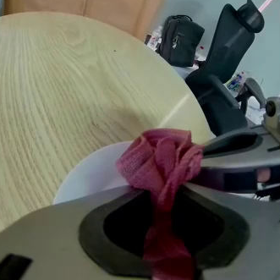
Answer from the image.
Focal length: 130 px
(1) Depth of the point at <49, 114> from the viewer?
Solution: Close to 13.0 cm.
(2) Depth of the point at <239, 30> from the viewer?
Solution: Close to 50.2 cm.
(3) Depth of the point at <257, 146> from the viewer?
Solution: Close to 9.0 cm.
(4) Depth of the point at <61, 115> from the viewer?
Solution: Close to 13.6 cm.
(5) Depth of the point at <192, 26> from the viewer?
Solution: Close to 69.3 cm.
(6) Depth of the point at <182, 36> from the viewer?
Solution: Close to 74.1 cm.
